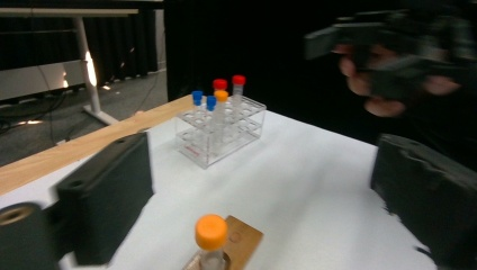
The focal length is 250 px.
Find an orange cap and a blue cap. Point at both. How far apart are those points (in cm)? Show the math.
Orange cap: at (210, 225), depth: about 15.8 cm
Blue cap: at (210, 98), depth: about 36.9 cm
Gap across the image: about 11.7 cm
Depth gap = 36.9 - 15.8 = 21.1 cm
Total distance = sqrt(gap across the image^2 + depth gap^2) = sqrt(11.7^2 + 21.1^2) = 24.1 cm
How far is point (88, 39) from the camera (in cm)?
193.9
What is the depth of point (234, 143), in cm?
47.8
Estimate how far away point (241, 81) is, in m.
0.435
